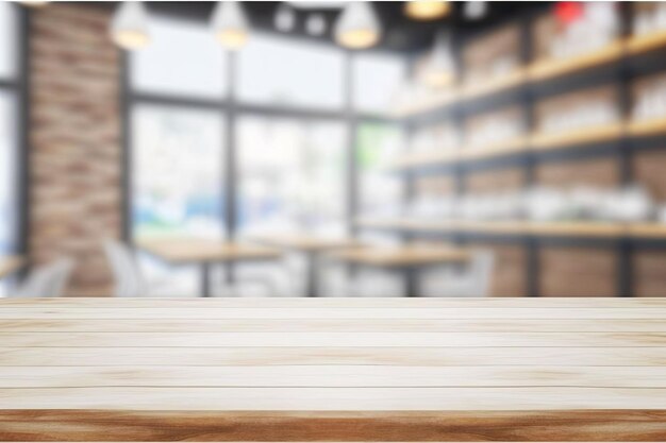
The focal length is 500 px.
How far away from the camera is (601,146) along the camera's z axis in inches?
156

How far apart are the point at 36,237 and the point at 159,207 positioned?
1.25 metres

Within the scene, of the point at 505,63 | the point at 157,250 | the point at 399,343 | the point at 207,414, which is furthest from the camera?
the point at 505,63

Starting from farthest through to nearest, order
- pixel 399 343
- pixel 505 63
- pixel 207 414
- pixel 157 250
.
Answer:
pixel 505 63
pixel 157 250
pixel 399 343
pixel 207 414

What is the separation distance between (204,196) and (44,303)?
4.84 m

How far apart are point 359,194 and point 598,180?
3311 millimetres

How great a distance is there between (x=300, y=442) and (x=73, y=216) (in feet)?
17.2

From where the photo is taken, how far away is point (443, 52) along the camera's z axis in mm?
4367

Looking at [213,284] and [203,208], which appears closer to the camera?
[213,284]

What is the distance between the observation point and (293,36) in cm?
636

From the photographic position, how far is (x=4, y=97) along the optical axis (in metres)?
4.88

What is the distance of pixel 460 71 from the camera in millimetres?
5672

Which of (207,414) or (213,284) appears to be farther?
(213,284)

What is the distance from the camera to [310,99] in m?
6.41

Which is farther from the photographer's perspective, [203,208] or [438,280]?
[203,208]

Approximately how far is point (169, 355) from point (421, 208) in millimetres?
4654

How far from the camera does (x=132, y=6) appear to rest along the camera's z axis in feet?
11.1

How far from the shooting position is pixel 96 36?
5.25 metres

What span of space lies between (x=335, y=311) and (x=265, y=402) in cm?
50

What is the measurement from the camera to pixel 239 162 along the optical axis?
6.06 metres

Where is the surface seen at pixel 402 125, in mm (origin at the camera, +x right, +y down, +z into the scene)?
(885, -1216, 6402)

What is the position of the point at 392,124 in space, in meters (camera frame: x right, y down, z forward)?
(0.77, -1.27, 6.61)

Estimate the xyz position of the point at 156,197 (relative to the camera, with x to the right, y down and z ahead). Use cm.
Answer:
(-200, -28, 573)
